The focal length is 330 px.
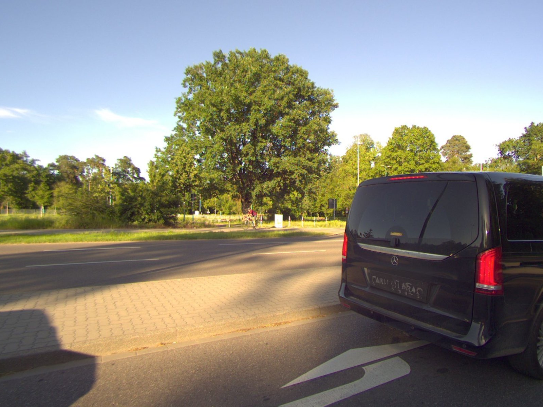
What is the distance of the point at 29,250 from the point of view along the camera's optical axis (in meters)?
10.2

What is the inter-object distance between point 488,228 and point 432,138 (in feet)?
254

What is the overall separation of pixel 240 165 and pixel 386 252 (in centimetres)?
4069

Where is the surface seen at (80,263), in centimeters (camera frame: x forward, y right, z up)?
(815, -462, -139)

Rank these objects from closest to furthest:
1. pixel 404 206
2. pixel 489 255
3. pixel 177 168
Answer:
pixel 489 255, pixel 404 206, pixel 177 168

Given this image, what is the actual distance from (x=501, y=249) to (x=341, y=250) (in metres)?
1.70

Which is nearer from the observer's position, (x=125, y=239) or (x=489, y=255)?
(x=489, y=255)

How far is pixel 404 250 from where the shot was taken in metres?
3.10

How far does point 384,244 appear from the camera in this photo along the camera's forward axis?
11.1ft

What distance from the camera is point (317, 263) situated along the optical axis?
28.6 ft

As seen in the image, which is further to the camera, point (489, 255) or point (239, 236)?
point (239, 236)

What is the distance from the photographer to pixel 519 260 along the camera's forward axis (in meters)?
2.86

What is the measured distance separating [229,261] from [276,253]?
2.17 metres

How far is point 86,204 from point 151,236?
10.0 m

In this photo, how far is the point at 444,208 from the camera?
293cm

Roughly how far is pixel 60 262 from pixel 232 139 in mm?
34761

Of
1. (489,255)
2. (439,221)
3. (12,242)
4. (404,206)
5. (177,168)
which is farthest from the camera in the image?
(177,168)

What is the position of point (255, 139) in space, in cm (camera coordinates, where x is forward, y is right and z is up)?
(3976, -192, 732)

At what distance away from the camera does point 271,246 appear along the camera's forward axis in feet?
41.2

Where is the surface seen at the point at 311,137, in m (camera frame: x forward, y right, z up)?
(36.83, 4.39, 6.95)

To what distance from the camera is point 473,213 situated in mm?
2769

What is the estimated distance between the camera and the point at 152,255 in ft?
31.4

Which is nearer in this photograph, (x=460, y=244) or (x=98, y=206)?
(x=460, y=244)
